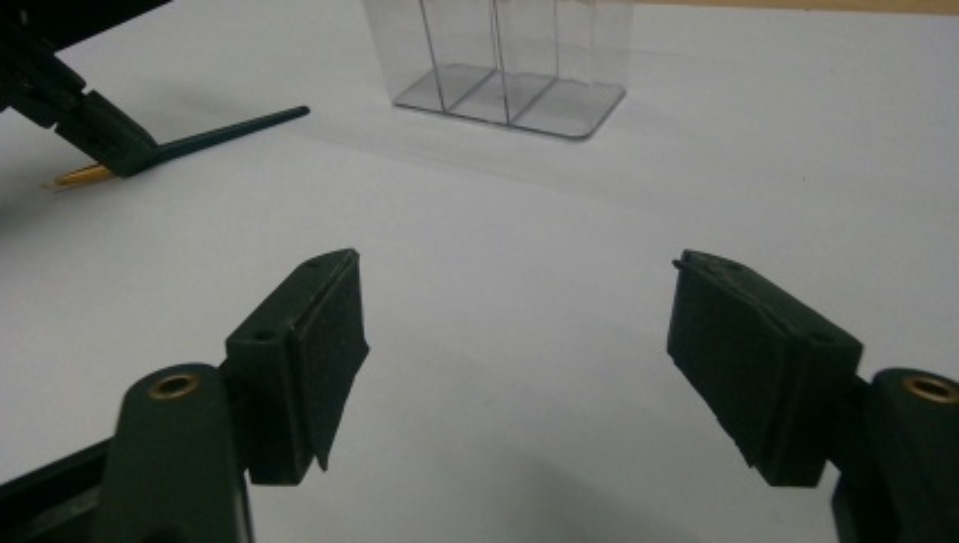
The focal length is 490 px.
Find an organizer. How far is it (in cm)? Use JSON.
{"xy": [510, 62], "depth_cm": 22.8}
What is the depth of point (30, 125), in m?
0.346
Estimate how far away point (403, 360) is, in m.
0.167
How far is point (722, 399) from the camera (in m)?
0.085
